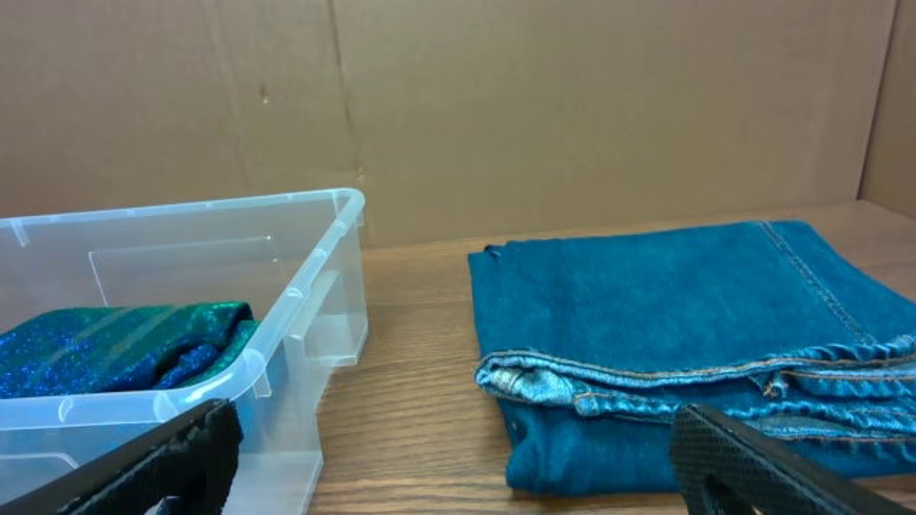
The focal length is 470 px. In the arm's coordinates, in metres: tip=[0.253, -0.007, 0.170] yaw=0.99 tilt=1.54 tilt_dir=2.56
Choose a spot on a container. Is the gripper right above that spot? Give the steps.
Container: pixel (262, 251)
Going straight down, the gripper lands: below the picture
Offset right in the picture ≈ -0.198 m
Offset up in the picture ≈ 0.335 m
Picture right, in the arm's axes = (cos(yaw), sin(yaw)) = (cos(0.99), sin(0.99)) = (0.549, 0.836)
Picture up, in the arm's axes = (-sin(yaw), cos(yaw)) = (-0.836, 0.549)
Move = offset right × picture right + offset up × picture up = -0.198 × (0.549, 0.836) + 0.335 × (-0.836, 0.549) = (-0.389, 0.018) m
New position = tip + move = (0.253, -0.007) + (-0.389, 0.018) = (-0.136, 0.011) m
Distance to move = √((-0.389)² + 0.018²) = 0.389 m
Lined up (within 0.02 m)? 0.389 ≥ 0.02, so no
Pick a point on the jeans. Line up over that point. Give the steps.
Jeans: pixel (723, 316)
Going straight down, the gripper lands: below the picture
Offset right in the picture ≈ 0.182 m
Offset up in the picture ≈ 0.210 m
Picture right, in the arm's axes = (cos(yaw), sin(yaw)) = (cos(0.99), sin(0.99)) = (0.549, 0.836)
Picture up, in the arm's axes = (-sin(yaw), cos(yaw)) = (-0.836, 0.549)
Move = offset right × picture right + offset up × picture up = 0.182 × (0.549, 0.836) + 0.210 × (-0.836, 0.549) = (-0.076, 0.267) m
New position = tip + move = (0.253, -0.007) + (-0.076, 0.267) = (0.177, 0.260) m
Distance to move = √((-0.076)² + 0.267²) = 0.278 m
Lined up before moving (within 0.02 m)? 0.278 ≥ 0.02, so no
